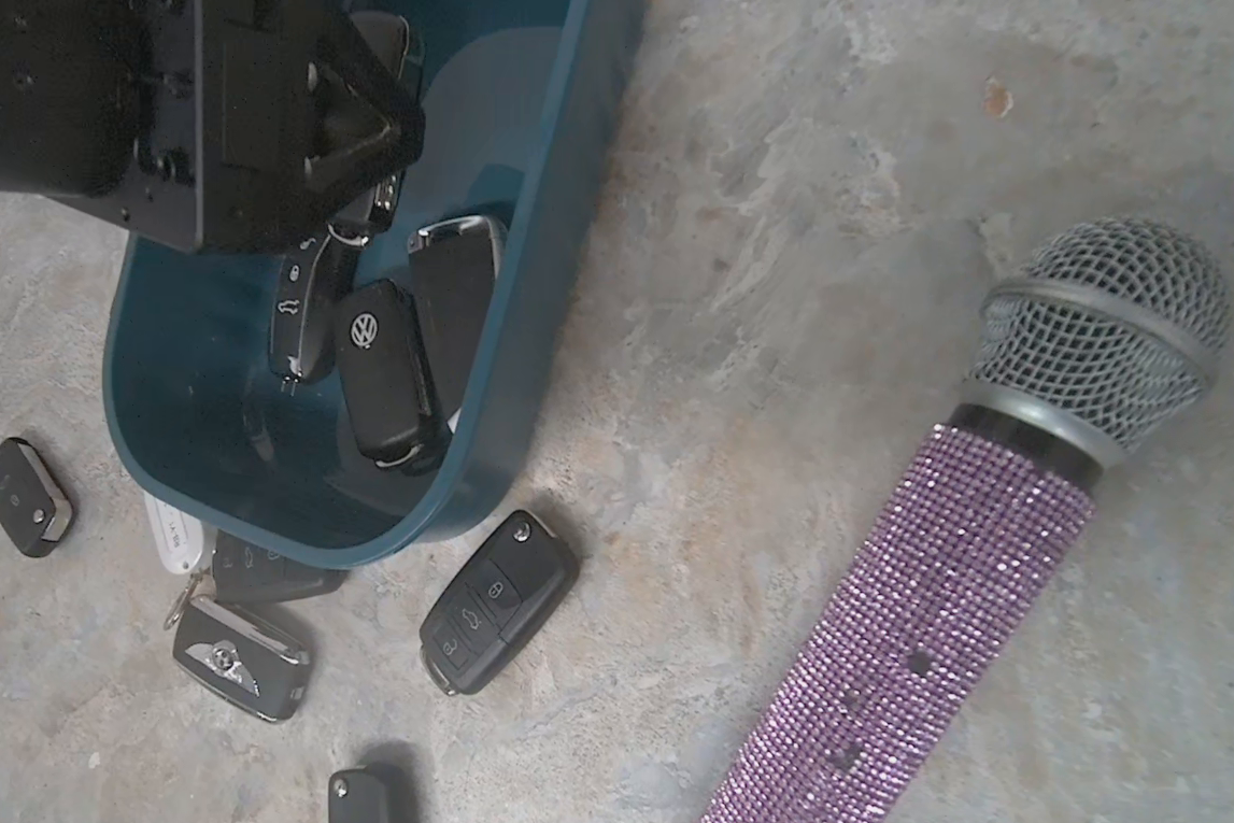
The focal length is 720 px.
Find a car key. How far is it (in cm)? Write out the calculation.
Position in the image: (495, 606)
Edges: (433, 677), (553, 535)
Apparent span = sqrt((553 - 433)^2 + (677 - 535)^2) = 186 px
Real span: about 6.9 cm
Depth = focal length * real span / apparent span = 720 * 6.9 / 186 = 26.7 cm
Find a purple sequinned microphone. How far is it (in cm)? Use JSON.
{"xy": [1105, 327], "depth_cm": 16.1}
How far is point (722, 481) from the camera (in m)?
0.243
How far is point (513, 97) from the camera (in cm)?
28.7
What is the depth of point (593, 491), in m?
0.263
